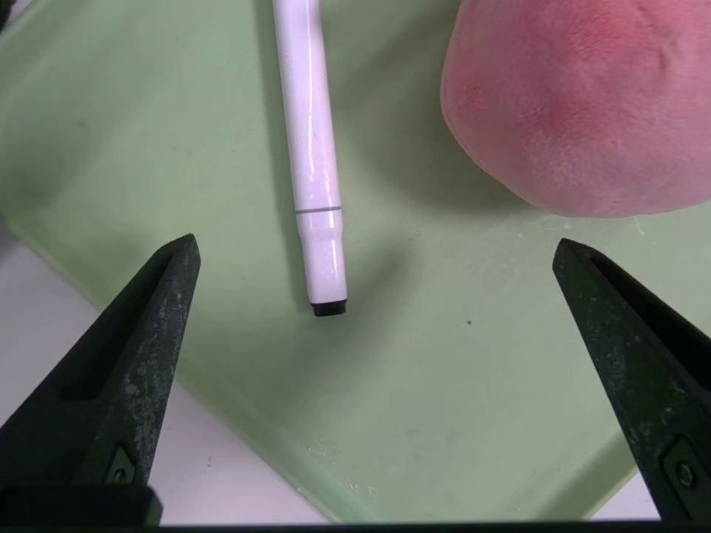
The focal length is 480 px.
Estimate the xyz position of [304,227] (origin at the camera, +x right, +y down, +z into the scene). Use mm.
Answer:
(-17, -13, 164)

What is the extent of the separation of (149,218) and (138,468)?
11.1 cm

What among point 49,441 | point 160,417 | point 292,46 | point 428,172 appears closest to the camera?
point 49,441

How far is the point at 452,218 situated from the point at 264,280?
0.074 metres

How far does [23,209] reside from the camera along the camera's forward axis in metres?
0.167

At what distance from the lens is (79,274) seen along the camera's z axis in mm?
171

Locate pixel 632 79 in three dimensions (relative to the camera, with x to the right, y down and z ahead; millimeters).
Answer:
(57, -39, 99)

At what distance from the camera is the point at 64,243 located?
0.556ft

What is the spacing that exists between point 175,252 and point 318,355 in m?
0.085

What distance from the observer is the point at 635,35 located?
0.096 m

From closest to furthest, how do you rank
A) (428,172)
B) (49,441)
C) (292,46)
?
(49,441) < (292,46) < (428,172)

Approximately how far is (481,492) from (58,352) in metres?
0.174

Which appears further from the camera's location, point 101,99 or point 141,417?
point 101,99

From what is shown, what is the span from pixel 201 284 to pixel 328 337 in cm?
5.1

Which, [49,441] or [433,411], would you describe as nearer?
[49,441]

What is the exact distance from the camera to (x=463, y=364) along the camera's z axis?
0.187m

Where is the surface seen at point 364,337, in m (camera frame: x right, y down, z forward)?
(0.003, 0.027, 0.183)

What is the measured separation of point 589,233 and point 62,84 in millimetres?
202

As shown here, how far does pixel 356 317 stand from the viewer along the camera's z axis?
0.182m

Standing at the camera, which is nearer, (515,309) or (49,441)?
(49,441)

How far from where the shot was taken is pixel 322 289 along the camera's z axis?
0.545 feet

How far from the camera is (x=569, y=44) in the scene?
0.328 ft

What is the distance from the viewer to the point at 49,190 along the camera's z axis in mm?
167
